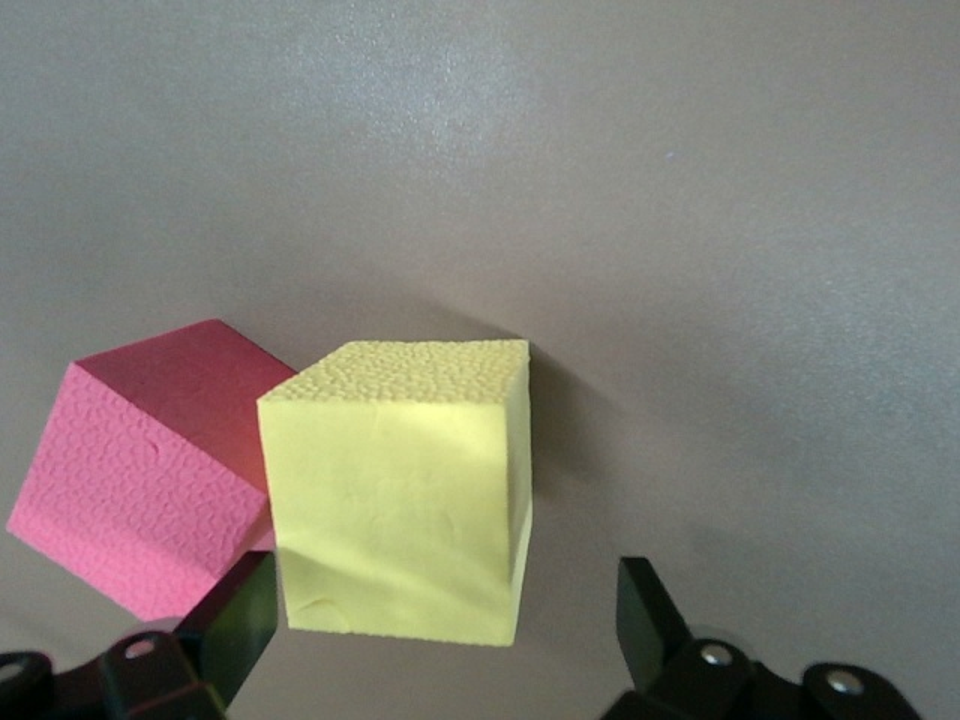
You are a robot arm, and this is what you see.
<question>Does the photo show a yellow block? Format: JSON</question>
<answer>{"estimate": true}</answer>
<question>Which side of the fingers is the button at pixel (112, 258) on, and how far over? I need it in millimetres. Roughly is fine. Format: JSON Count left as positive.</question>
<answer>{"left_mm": null}</answer>
